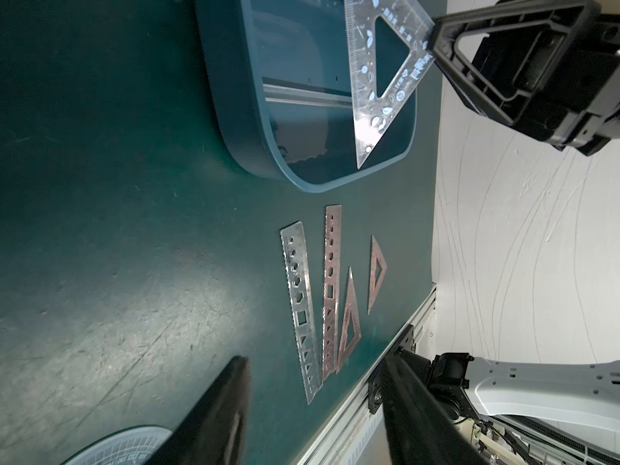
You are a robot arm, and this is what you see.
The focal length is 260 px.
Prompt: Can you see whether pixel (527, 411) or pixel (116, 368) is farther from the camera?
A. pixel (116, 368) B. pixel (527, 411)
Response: B.

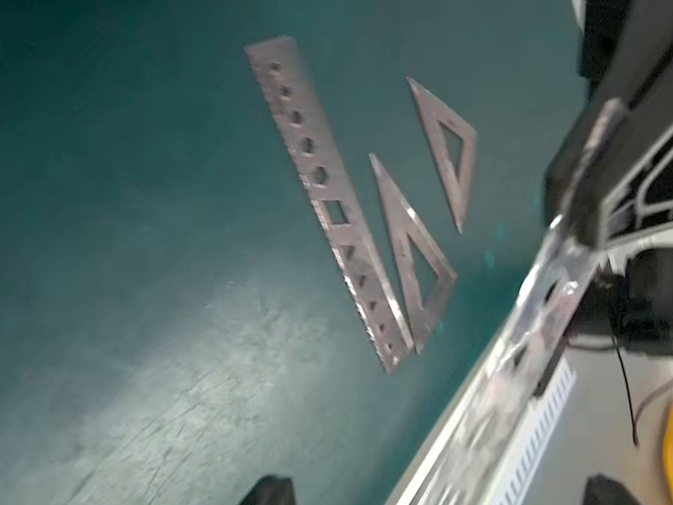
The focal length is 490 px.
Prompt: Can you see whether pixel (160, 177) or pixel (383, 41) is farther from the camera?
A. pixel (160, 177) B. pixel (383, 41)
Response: B.

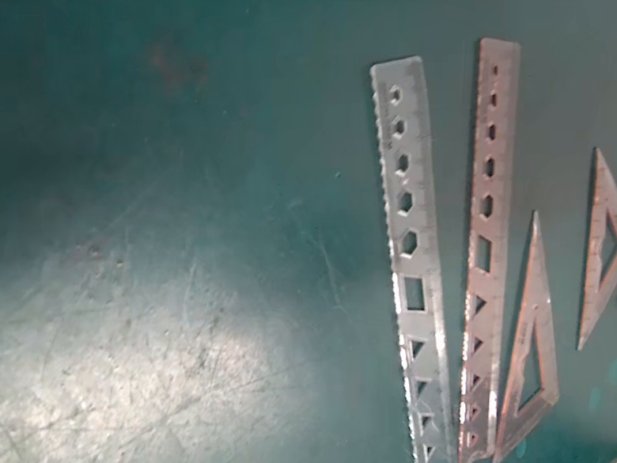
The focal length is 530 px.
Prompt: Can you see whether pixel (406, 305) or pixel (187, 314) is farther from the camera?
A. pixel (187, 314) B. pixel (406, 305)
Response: B.

